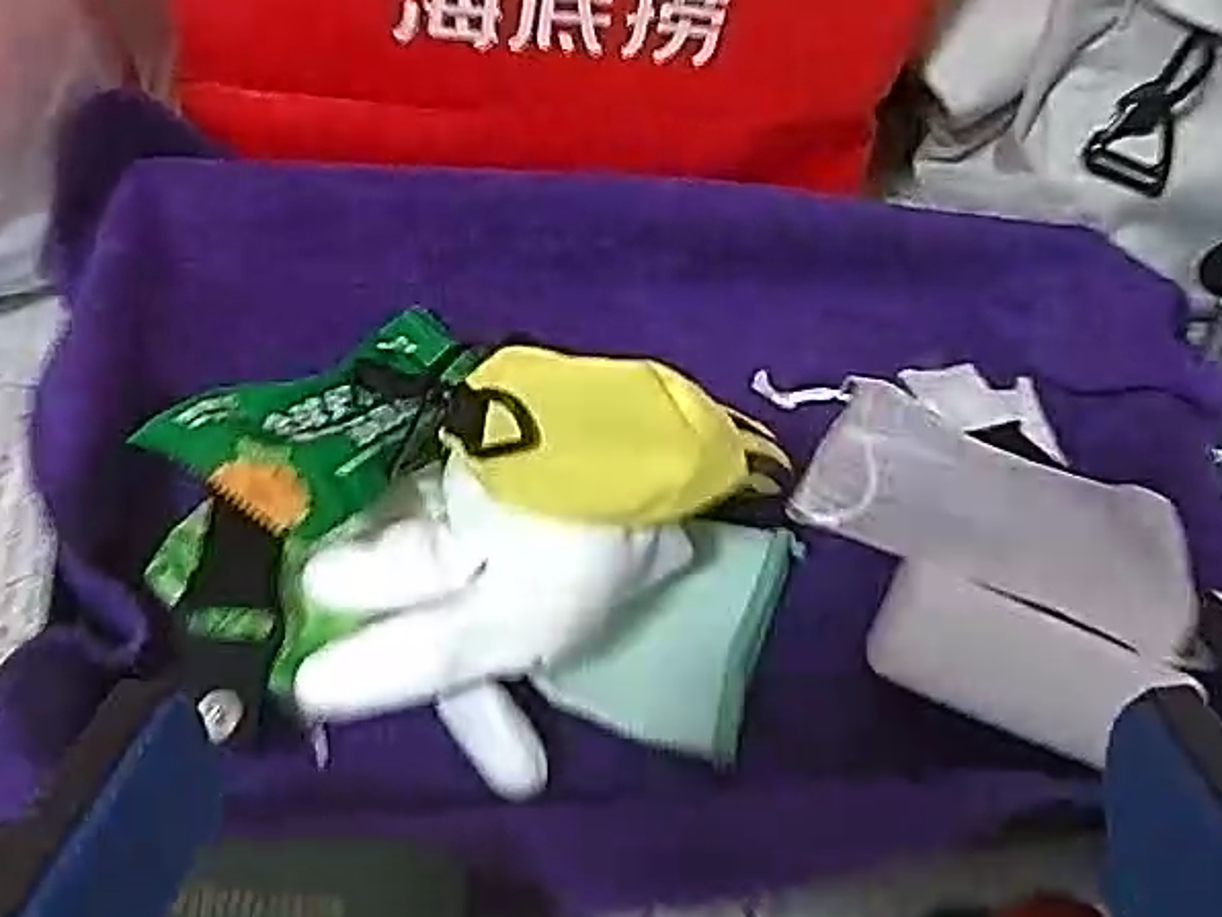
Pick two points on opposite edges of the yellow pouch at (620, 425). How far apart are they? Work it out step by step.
Real span ≈ 3.7 cm
Edges: (608, 527), (628, 360)
Apparent span = √((628 - 608)² + (527 - 360)²) = 168 px
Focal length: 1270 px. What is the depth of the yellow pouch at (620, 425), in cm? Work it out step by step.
Distance from the camera = focal length · real span / apparent span = 1270 · 3.7 / 168 = 28.0 cm
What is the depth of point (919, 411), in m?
0.353
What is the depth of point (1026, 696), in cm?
28.7
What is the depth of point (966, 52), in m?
0.413
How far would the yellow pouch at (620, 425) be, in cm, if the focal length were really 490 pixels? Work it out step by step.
Distance from the camera = focal length · real span / apparent span = 490 · 3.7 / 168 = 10.8 cm
